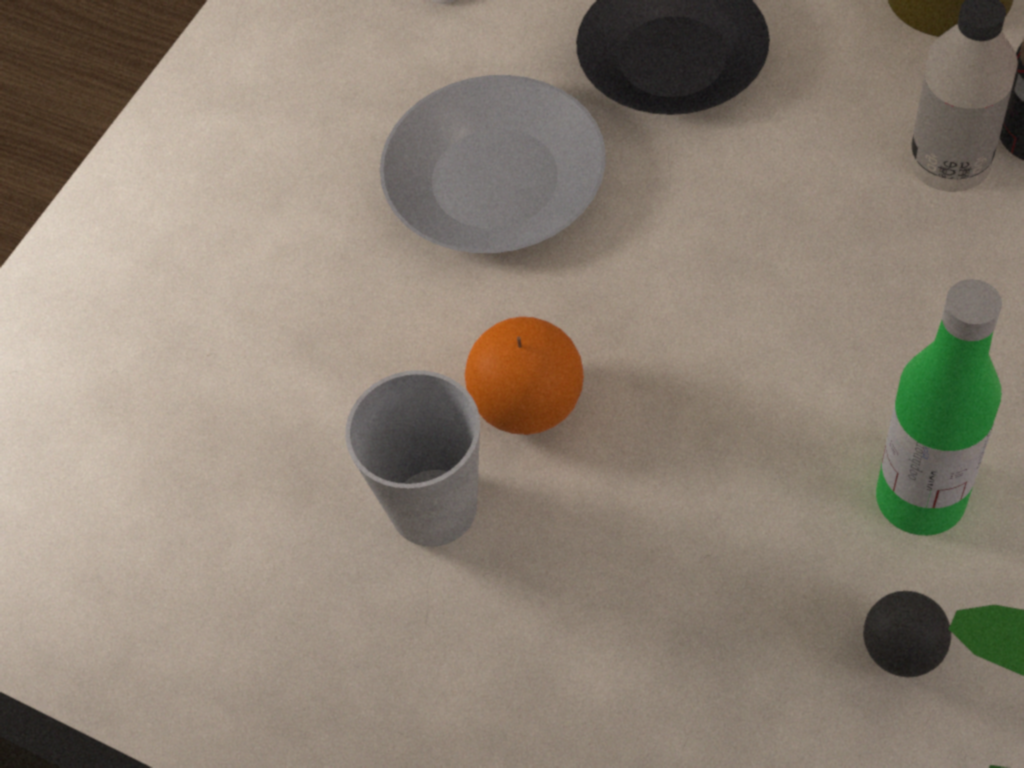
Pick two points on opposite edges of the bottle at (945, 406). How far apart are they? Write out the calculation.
Real size ~ 5.8 cm
Edges: (897, 391), (993, 422)
Size in the image = sqrt((993 - 897)**2 + (422 - 391)**2) = 101 px
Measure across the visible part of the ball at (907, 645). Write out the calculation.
Real size ~ 5.2 cm
Edges: (907, 591), (907, 676)
Size in the image = 676 - 591 = 85 px
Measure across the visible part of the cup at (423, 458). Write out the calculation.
Real size ~ 8.1 cm
Edges: (352, 458), (478, 458)
Size in the image = 478 - 352 = 126 px
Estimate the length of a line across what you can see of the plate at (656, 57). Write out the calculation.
Real size ~ 14.7 cm
Edges: (578, 57), (766, 57)
Size in the image = 766 - 578 = 188 px
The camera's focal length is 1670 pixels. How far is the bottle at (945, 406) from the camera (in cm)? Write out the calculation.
Distance from the camera = focal length * real size / size in the image = 1670 * 5.8 / 101 = 95.9 cm
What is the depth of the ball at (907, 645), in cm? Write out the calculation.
Distance from the camera = focal length * real size / size in the image = 1670 * 5.2 / 85 = 102.2 cm
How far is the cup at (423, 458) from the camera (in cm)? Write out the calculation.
Distance from the camera = focal length * real size / size in the image = 1670 * 8.1 / 126 = 107.4 cm
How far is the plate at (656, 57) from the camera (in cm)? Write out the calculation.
Distance from the camera = focal length * real size / size in the image = 1670 * 14.7 / 188 = 130.6 cm
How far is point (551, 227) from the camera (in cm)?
123.5
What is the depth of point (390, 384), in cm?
107.4
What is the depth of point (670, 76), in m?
1.322
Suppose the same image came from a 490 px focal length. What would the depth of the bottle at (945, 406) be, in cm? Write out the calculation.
Distance from the camera = focal length * real size / size in the image = 490 * 5.8 / 101 = 28.1 cm
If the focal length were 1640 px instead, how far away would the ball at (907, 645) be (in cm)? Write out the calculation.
Distance from the camera = focal length * real size / size in the image = 1640 * 5.2 / 85 = 100.3 cm
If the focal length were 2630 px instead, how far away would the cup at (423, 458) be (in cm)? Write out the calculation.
Distance from the camera = focal length * real size / size in the image = 2630 * 8.1 / 126 = 169.1 cm
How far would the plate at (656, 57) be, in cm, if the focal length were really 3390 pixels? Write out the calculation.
Distance from the camera = focal length * real size / size in the image = 3390 * 14.7 / 188 = 265.1 cm
